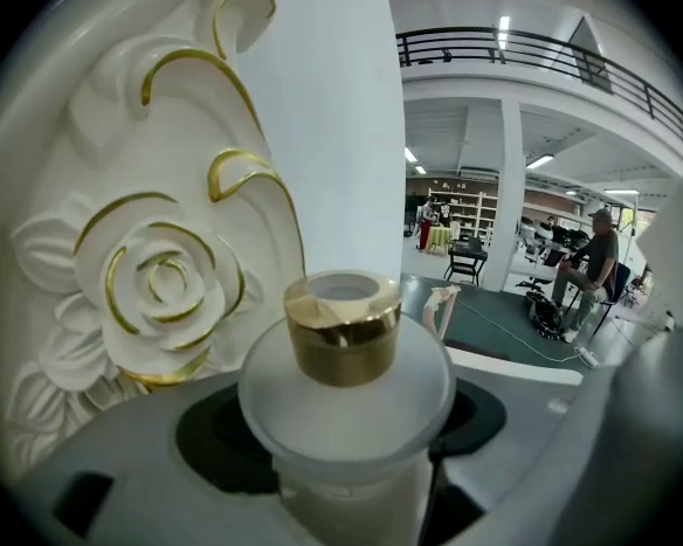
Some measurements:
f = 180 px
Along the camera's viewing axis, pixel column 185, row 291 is 6.3 centimeters out.
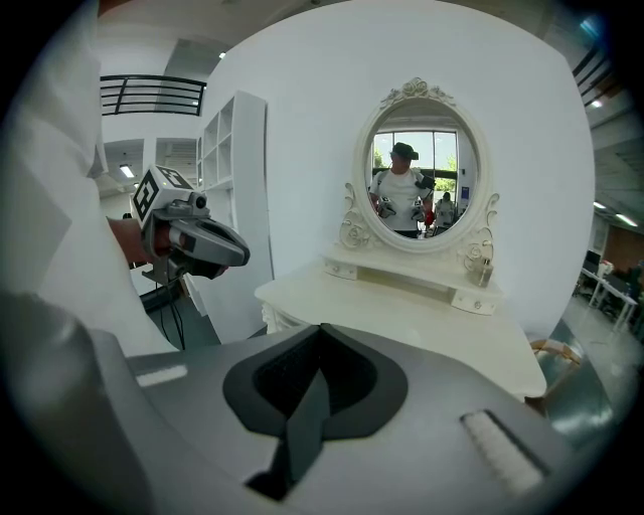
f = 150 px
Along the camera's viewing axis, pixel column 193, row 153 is 204.4 centimeters out.
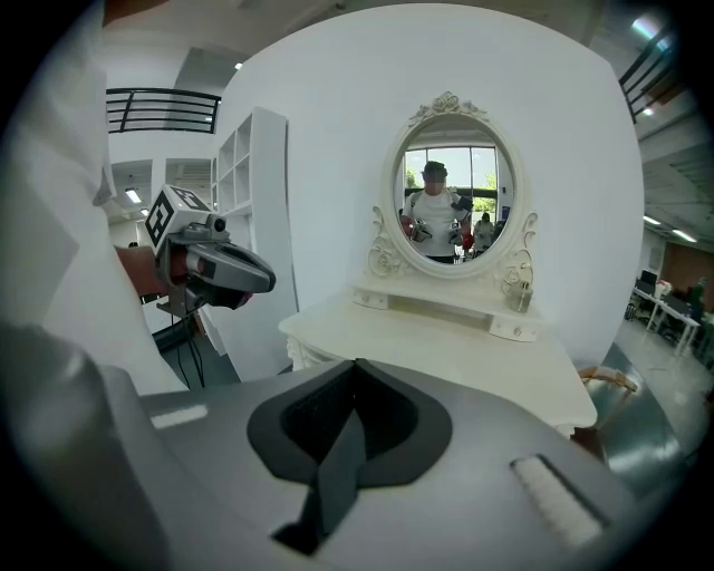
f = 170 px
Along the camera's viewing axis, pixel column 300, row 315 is 68.2 centimeters out.
